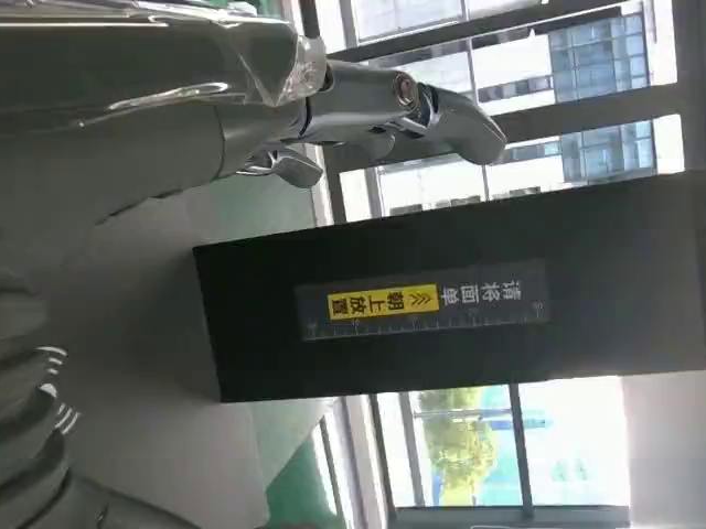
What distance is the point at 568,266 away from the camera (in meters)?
0.350

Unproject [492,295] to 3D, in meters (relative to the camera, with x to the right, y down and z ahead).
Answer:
(0.111, 0.025, 0.368)

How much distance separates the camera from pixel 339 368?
1.347ft

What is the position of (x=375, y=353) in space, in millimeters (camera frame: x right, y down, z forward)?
(20, 75, 401)

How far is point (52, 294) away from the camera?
290mm

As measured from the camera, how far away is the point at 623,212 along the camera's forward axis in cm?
33.5

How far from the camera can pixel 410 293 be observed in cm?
38.6

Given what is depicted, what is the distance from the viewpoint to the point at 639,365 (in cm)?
34.4

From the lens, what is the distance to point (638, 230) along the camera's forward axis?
334 millimetres

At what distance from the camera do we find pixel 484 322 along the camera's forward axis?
37.2 cm

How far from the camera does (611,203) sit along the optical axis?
0.337 m

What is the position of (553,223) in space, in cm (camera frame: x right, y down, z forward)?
(15.3, -3.2, 35.0)
